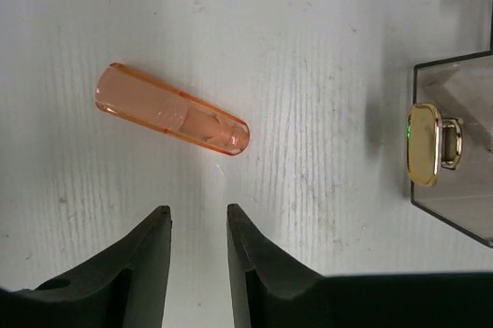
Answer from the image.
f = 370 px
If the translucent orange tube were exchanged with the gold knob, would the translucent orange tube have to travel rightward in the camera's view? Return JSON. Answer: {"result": "yes"}
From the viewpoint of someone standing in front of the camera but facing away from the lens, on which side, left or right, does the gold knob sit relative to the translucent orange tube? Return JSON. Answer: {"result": "right"}
